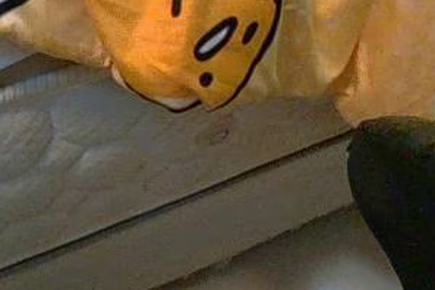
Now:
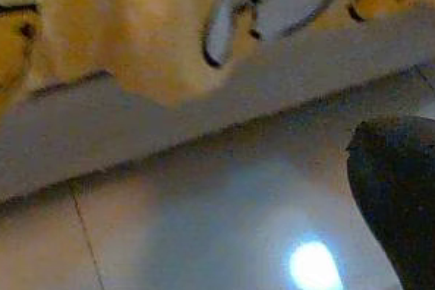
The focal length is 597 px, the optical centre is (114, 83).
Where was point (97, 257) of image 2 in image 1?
out of view
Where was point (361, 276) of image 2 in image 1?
out of view
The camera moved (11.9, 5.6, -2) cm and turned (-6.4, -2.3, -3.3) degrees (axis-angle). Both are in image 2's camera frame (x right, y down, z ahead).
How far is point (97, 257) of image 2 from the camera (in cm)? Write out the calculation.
Match in image 1: out of view, so can't triangulate
Estimated depth ≈ 74.9 cm
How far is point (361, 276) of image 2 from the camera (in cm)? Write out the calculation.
Match in image 1: out of view, so can't triangulate
Estimated depth ≈ 73.6 cm
